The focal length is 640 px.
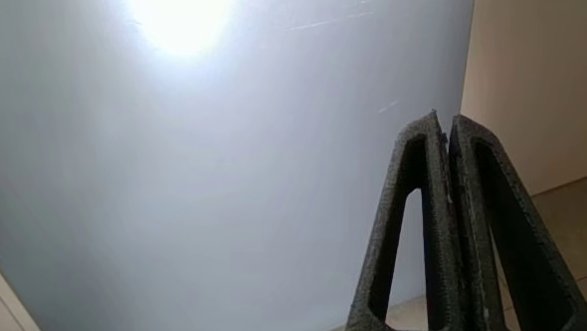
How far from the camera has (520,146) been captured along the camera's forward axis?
1.081m

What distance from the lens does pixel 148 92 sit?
70.2 centimetres

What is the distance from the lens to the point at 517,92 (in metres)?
0.988

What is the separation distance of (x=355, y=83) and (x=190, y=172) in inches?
8.70

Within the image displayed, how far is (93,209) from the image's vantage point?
78.7 cm

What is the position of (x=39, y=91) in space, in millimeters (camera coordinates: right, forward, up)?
(-240, 667, 72)

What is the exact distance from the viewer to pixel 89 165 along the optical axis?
0.744 meters

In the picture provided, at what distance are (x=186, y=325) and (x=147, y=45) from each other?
47.9 cm

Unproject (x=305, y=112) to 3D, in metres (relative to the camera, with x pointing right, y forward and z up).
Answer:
(0.017, 0.785, 0.065)

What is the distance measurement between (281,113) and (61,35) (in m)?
0.248

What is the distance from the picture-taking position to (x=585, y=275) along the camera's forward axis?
1.162 meters

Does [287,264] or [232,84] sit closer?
[232,84]

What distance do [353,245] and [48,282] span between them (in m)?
0.405

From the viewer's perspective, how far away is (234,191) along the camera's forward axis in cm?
83.6

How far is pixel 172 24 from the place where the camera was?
2.162 feet

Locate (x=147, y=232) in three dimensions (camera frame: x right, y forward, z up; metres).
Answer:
(-0.174, 0.837, -0.081)

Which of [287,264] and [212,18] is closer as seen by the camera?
[212,18]

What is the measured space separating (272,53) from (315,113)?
0.351 feet

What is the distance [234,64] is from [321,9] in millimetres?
110

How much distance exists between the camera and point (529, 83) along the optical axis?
981 mm
